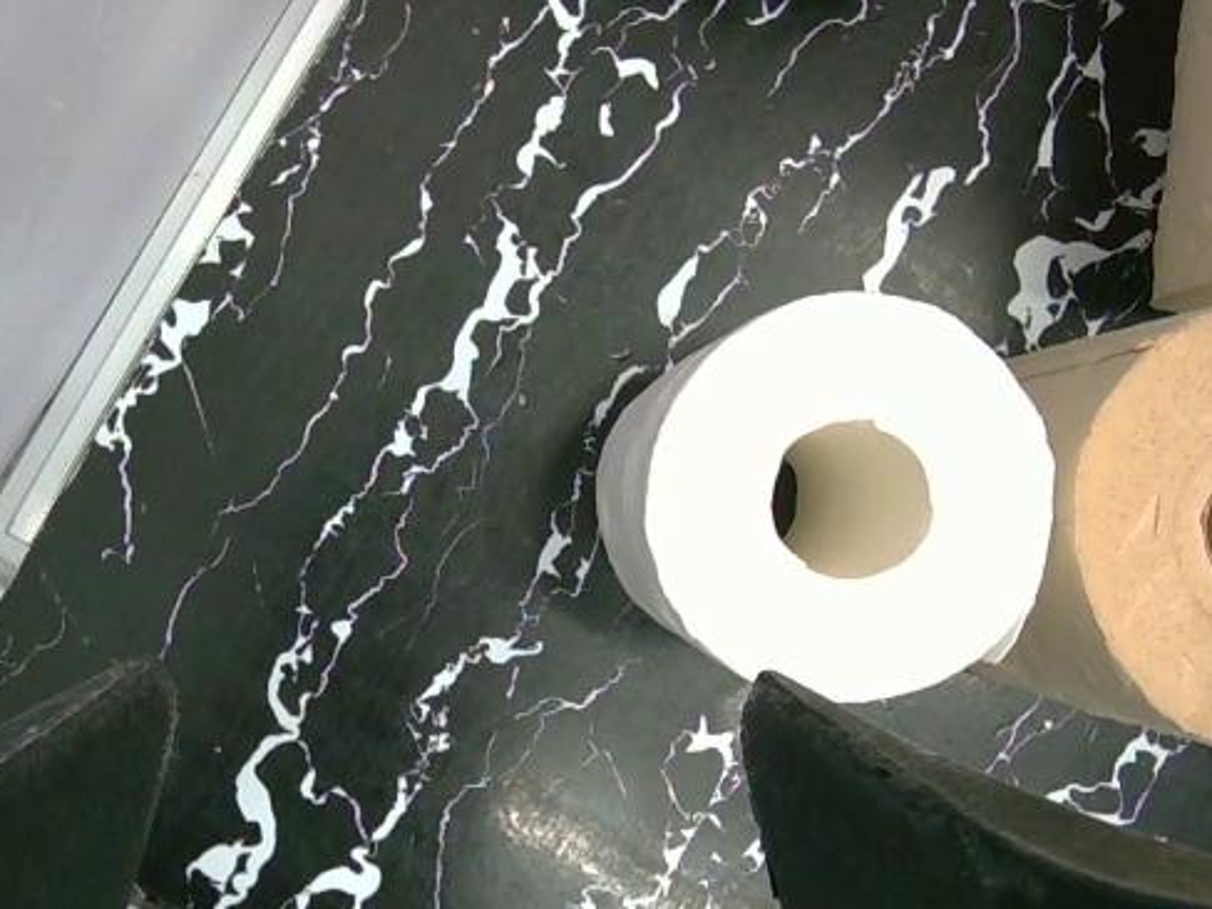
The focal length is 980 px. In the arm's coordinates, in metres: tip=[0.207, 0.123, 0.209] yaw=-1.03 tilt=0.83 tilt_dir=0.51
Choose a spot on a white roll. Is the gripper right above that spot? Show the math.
White roll: at (840, 492)
Spot straight below the gripper: (444, 589)
Error right in the image ~ 0.119 m
Error up in the image ~ 0.033 m
Image right, in the arm's axes = (cos(yaw), sin(yaw)) = (cos(-1.03), sin(-1.03)) = (0.515, -0.857)
Image up, in the arm's axes = (-sin(yaw), cos(yaw)) = (0.857, 0.515)
Move = error right * image right + error up * image up = 0.119 * (0.515, -0.857) + 0.033 * (0.857, 0.515) = (0.090, -0.085) m
New position = tip + move = (0.207, 0.123) + (0.090, -0.085) = (0.297, 0.038) m
Length of the move = sqrt(0.090**2 + (-0.085)**2) = 0.124 m
Lined up (within 0.02 m)? 0.124 >= 0.02, so no
